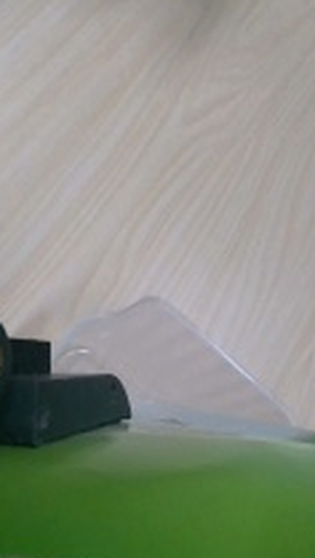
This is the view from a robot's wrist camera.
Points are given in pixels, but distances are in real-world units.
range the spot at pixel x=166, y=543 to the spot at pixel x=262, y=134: 49 cm
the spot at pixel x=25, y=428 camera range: 8 cm
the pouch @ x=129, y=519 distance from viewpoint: 6 cm
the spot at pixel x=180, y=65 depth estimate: 50 cm
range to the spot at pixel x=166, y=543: 6 cm
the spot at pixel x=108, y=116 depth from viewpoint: 45 cm
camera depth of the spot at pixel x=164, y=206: 45 cm
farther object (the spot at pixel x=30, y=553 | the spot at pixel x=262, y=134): the spot at pixel x=262, y=134
